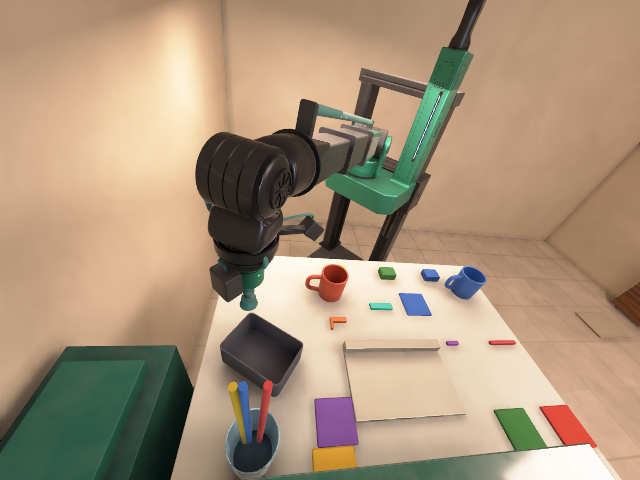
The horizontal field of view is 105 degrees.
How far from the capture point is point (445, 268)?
80.1 cm

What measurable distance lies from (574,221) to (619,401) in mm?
1795

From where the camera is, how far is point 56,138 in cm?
41.3

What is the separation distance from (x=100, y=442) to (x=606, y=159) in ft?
11.661

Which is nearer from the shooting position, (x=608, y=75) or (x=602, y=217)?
(x=608, y=75)

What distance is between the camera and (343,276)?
619 mm

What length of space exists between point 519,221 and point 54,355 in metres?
3.375

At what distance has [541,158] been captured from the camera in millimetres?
2131

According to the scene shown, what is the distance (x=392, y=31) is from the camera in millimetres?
1477

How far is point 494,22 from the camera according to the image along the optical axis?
1.496m

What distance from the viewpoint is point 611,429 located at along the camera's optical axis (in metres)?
1.327

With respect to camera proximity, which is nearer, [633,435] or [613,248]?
[633,435]

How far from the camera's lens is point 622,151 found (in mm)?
2164

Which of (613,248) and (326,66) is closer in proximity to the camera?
(326,66)

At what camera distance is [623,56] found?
1.683 meters

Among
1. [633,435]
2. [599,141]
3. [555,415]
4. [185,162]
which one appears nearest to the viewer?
[555,415]

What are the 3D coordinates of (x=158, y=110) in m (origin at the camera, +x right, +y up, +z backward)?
(-0.489, 0.392, -0.745)

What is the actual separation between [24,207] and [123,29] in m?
0.473

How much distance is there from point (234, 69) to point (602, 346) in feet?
10.303

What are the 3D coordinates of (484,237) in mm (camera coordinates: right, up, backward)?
(1772, 27, -2653)

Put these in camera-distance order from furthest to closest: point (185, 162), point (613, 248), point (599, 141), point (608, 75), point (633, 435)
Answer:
point (613, 248), point (599, 141), point (608, 75), point (633, 435), point (185, 162)

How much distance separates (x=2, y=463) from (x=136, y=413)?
132 millimetres

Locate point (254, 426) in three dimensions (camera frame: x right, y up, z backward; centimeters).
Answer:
(-10.2, -29.0, -38.3)
